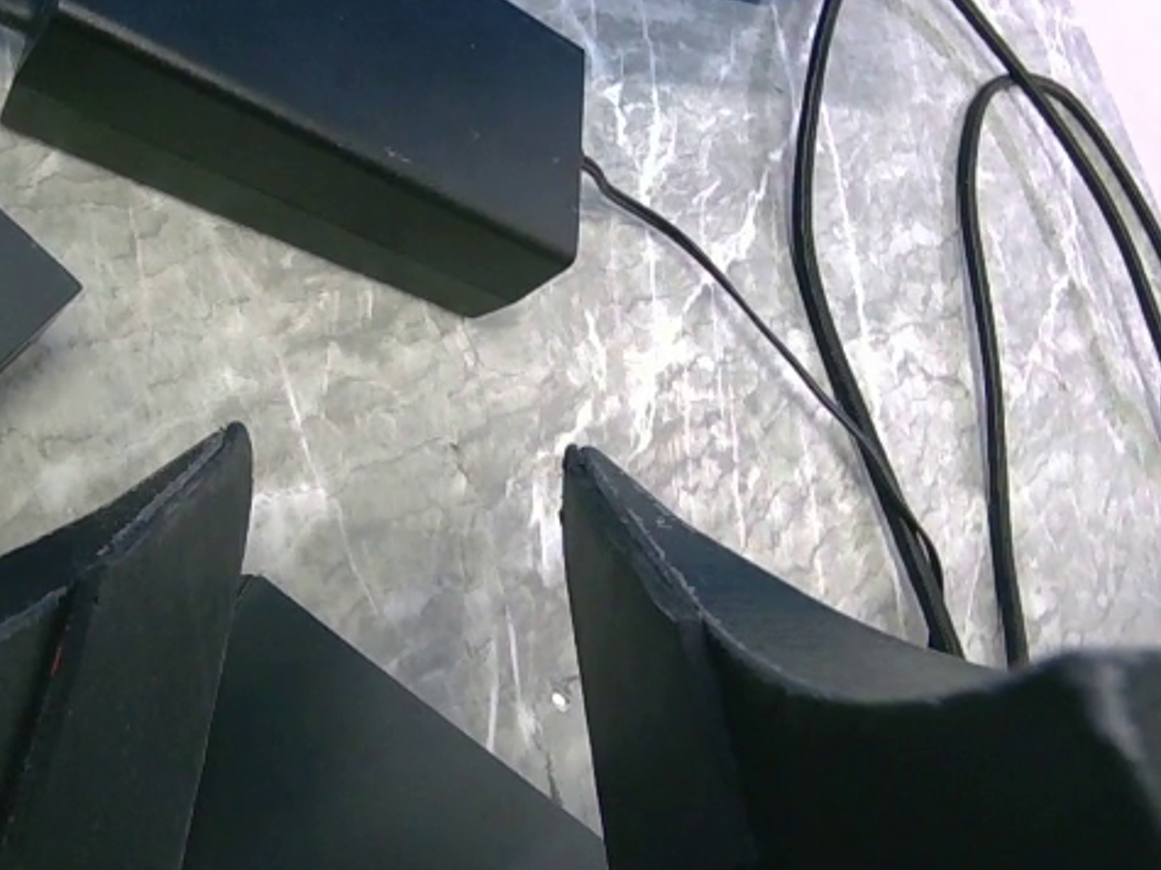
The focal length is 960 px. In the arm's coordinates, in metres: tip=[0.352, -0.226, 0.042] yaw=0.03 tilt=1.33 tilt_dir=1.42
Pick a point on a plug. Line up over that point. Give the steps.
Plug: pixel (248, 47)
Where the gripper would land: (287, 505)
Gap right in the image: about -0.033 m
Gap up in the image: about 0.065 m
Image right, in the arm's axes = (cos(yaw), sin(yaw)) = (cos(0.03), sin(0.03)) = (1.000, 0.030)
Image up, in the arm's axes = (-sin(yaw), cos(yaw)) = (-0.030, 1.000)
Move = gap right * image right + gap up * image up = -0.033 * (1.000, 0.030) + 0.065 * (-0.030, 1.000) = (-0.035, 0.064) m
New position = tip + move = (0.352, -0.226) + (-0.035, 0.064) = (0.317, -0.162) m
Distance to move = sqrt((-0.035)^2 + 0.064^2) = 0.073 m
Lined up before moving (within 0.02 m)? 0.073 >= 0.02, so no
